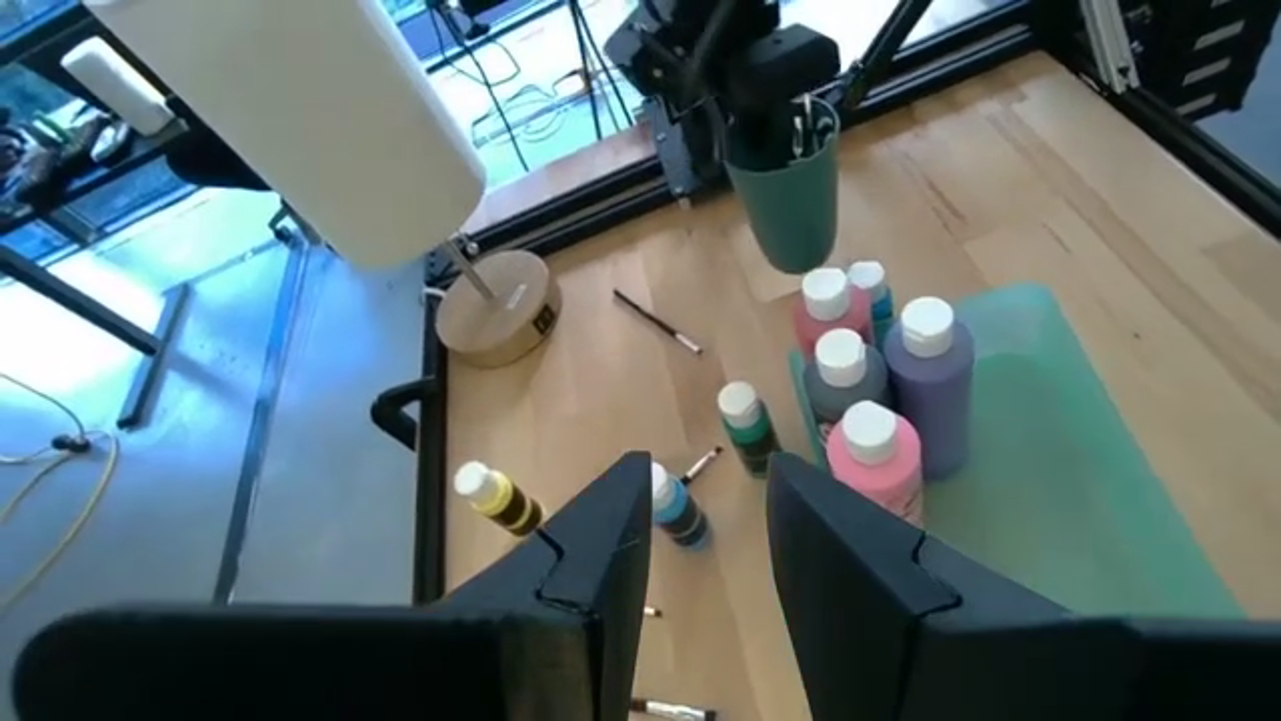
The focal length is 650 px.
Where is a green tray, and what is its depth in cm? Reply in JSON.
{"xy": [1055, 509], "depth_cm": 43.0}
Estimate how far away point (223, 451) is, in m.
2.15
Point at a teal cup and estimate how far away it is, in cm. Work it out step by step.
Pixel: (785, 183)
Edge pixels: (733, 186), (837, 186)
Size in pixels = 837 − 733 = 104 px
True size ≈ 7.4 cm
Depth = focal length × true size / size in pixels = 650 × 7.4 / 104 = 46.2 cm
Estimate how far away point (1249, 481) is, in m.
0.40
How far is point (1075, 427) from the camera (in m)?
0.45
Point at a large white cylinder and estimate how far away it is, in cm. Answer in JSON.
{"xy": [291, 71], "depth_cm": 42.4}
